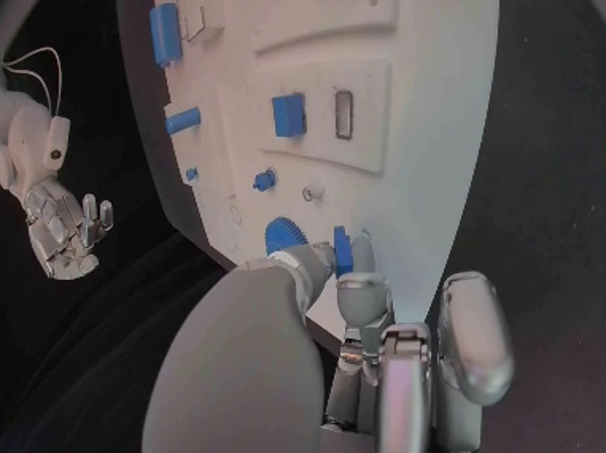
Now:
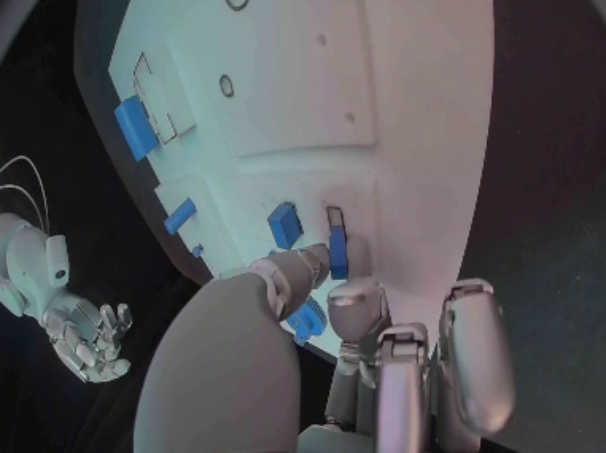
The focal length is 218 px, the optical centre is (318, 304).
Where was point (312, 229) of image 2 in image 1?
[317, 125]
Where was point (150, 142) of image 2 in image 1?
[174, 46]
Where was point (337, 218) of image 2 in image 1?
[346, 105]
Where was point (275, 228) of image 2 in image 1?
[280, 107]
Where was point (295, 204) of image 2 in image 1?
[304, 94]
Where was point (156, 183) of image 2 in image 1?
[166, 98]
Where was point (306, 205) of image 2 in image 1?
[315, 94]
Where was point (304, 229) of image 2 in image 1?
[308, 126]
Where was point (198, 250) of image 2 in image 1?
[190, 174]
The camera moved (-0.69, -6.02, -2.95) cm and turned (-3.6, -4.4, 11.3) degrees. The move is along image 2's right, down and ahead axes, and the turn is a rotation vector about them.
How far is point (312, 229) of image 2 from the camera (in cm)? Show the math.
In image 1: (317, 125)
Lens distortion: too large to triangulate
Estimated depth: about 15.0 cm
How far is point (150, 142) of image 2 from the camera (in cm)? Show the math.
In image 1: (174, 46)
Lens distortion: too large to triangulate
Estimated depth: about 16.9 cm
